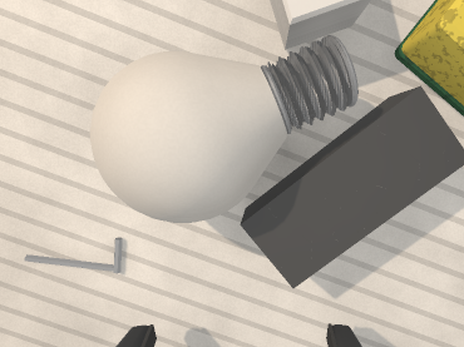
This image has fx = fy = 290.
Relative to the end effector, the block at (354, 184) falls on the right.
To bring the tool in line with the hex key, nudge it left.
Aligning the TCP with the spot at pixel (341, 25) requires a shift to the right.
The fingertips would come level with the hex key after a forward move of 0.9 inches.
The arm brings its fingertips to the bulb by translating the gripper 0.2 inches to the left, 3.7 inches up and 0.3 inches back.
You point straight at the spot at pixel (238, 54) after moving 0.0 inches to the left and 4.3 inches up.
